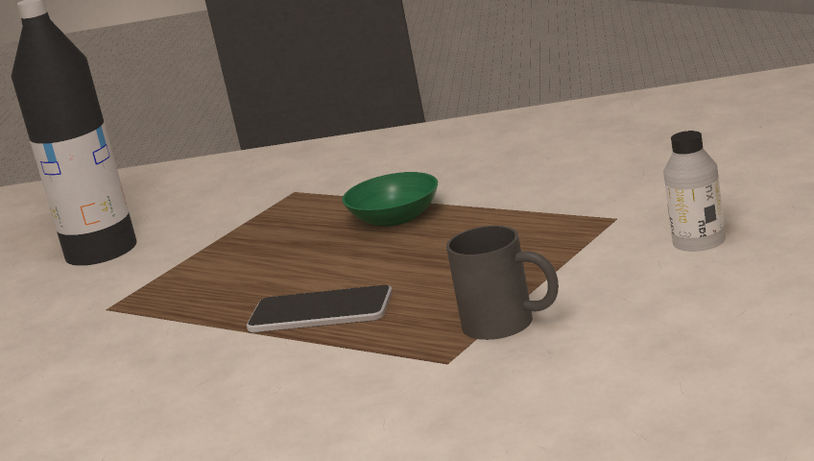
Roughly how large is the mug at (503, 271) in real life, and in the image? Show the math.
Physical size: about 10.5 cm
Endpoints: (494, 225), (515, 333)
Apparent size = sqrt((515 - 494)^2 + (333 - 225)^2) = 110 px
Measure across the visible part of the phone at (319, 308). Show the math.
Physical size: about 14.3 cm
Endpoints: (251, 315), (388, 301)
Apparent size = sqrt((388 - 251)^2 + (315 - 301)^2) = 138 px
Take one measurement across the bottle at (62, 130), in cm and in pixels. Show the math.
Physical size: about 8.6 cm
Endpoints: (30, 140), (103, 119)
Apparent size = sqrt((103 - 30)^2 + (140 - 119)^2) = 76 px
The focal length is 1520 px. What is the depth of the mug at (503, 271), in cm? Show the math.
Distance from the camera = focal length * physical size / apparent size = 1520 * 10.5 / 110 = 145.1 cm
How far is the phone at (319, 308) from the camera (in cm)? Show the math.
Distance from the camera = focal length * physical size / apparent size = 1520 * 14.3 / 138 = 157.5 cm
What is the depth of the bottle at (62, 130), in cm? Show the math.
Distance from the camera = focal length * physical size / apparent size = 1520 * 8.6 / 76 = 172.0 cm
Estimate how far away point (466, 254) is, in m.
1.454
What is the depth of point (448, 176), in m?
1.852
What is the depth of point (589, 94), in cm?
434.1
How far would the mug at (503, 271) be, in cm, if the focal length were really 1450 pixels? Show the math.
Distance from the camera = focal length * physical size / apparent size = 1450 * 10.5 / 110 = 138.4 cm
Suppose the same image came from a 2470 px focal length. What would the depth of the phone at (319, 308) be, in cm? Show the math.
Distance from the camera = focal length * physical size / apparent size = 2470 * 14.3 / 138 = 255.9 cm
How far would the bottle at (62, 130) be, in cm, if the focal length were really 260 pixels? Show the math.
Distance from the camera = focal length * physical size / apparent size = 260 * 8.6 / 76 = 29.4 cm
